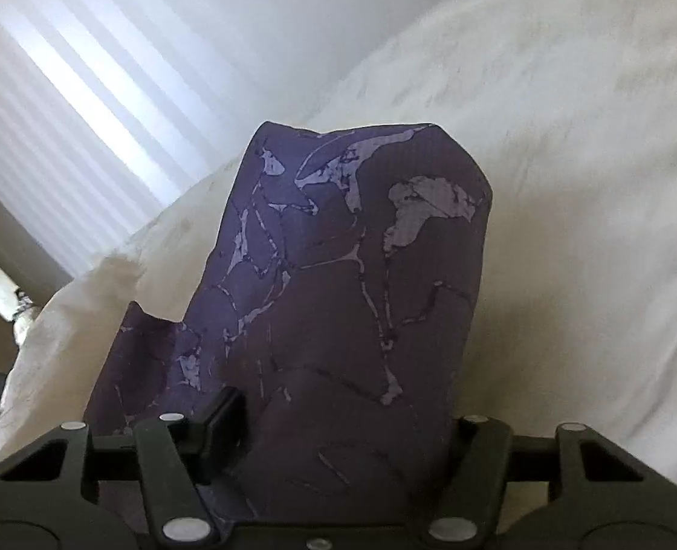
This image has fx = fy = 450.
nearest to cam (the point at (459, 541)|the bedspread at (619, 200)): point at (459, 541)
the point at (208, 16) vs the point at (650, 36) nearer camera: point at (650, 36)
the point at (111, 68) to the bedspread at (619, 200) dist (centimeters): 152.1
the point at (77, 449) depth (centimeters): 7.1
